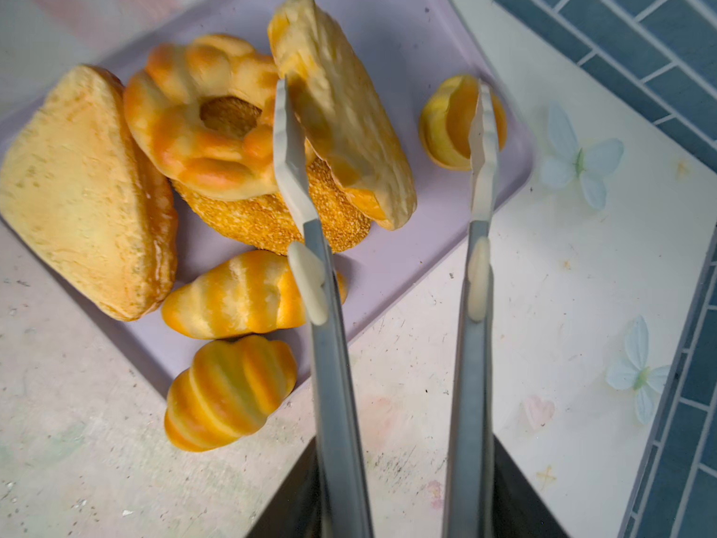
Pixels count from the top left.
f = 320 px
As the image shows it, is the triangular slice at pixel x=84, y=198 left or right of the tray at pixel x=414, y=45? left
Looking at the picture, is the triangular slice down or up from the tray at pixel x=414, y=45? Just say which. down
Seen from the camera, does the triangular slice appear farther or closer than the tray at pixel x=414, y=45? closer
